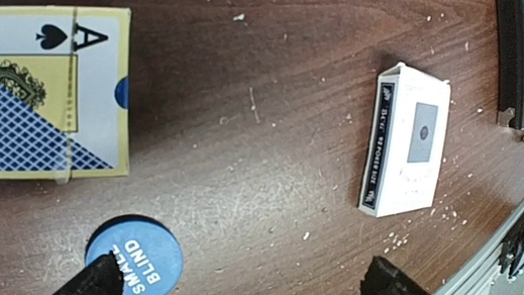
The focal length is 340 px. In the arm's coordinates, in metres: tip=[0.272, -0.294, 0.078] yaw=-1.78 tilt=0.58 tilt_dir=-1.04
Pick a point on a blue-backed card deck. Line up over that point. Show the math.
Blue-backed card deck: at (18, 89)
Where the gripper would land: (178, 205)
Error right in the image ≈ -0.067 m
Error up in the image ≈ 0.056 m
Image right, in the arm's axes = (cos(yaw), sin(yaw)) = (cos(-1.78), sin(-1.78)) = (-0.208, -0.978)
Image up, in the arm's axes = (-sin(yaw), cos(yaw)) = (0.978, -0.208)
Move = error right · image right + error up · image up = -0.067 · (-0.208, -0.978) + 0.056 · (0.978, -0.208) = (0.069, 0.054) m
Target = tip + move = (0.272, -0.294) + (0.069, 0.054) = (0.341, -0.240) m
Length of the move = √(0.069² + 0.054²) = 0.088 m
Lined up to begin with (within 0.02 m)? 0.088 ≥ 0.02, so no
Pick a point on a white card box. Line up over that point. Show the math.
White card box: at (413, 99)
Where the gripper would land: (178, 205)
Error right in the image ≈ 0.143 m
Error up in the image ≈ 0.050 m
Image right, in the arm's axes = (cos(yaw), sin(yaw)) = (cos(-1.78), sin(-1.78)) = (-0.208, -0.978)
Image up, in the arm's axes = (-sin(yaw), cos(yaw)) = (0.978, -0.208)
Move = error right · image right + error up · image up = 0.143 · (-0.208, -0.978) + 0.050 · (0.978, -0.208) = (0.019, -0.150) m
Target = tip + move = (0.272, -0.294) + (0.019, -0.150) = (0.291, -0.444) m
Length of the move = √(0.019² + (-0.150)²) = 0.151 m
Lined up to begin with (within 0.02 m)? 0.151 ≥ 0.02, so no
